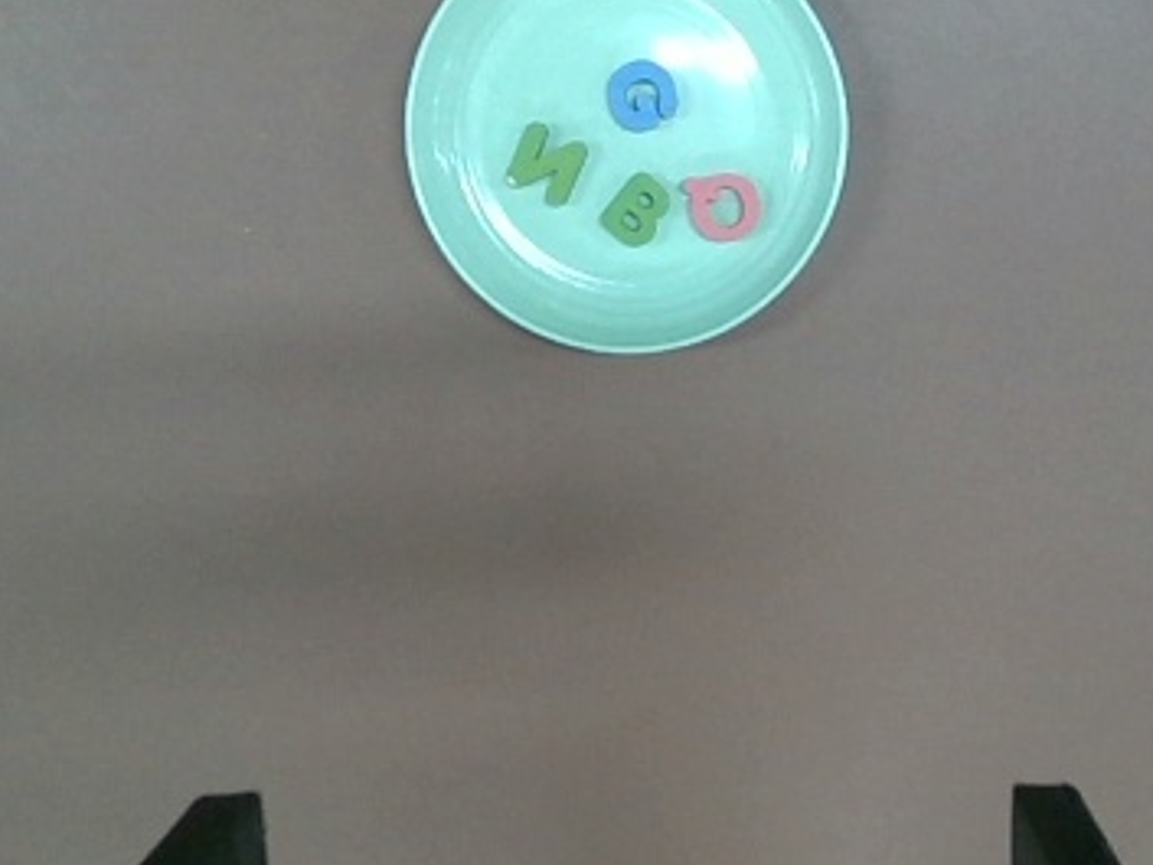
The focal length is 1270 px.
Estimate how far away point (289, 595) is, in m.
0.632
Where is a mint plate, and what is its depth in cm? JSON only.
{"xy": [517, 50], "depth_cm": 58.1}
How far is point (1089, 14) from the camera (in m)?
0.576
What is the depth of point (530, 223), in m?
0.592
